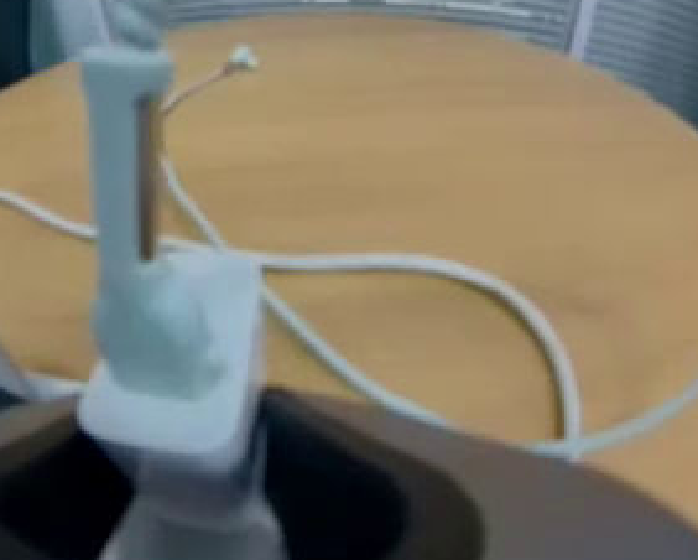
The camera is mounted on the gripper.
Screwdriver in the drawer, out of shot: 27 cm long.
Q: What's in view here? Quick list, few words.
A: round table, white cables, pale gripper part
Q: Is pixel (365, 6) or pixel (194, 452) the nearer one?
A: pixel (194, 452)
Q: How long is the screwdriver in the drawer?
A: The screwdriver is 27 cm long.
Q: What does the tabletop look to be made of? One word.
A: wood
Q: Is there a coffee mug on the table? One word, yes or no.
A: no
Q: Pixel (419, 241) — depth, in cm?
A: 21.9 cm
